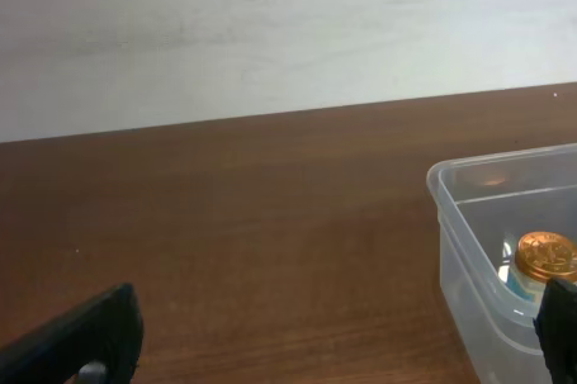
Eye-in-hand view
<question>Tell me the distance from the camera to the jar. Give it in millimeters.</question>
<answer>259</answer>
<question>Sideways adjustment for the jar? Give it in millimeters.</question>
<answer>right by 129</answer>
